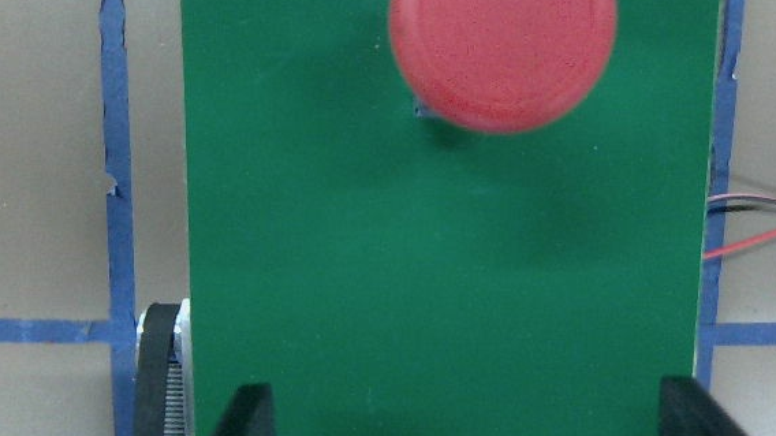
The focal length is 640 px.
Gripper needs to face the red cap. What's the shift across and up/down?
right: 6 millimetres, up: 91 millimetres
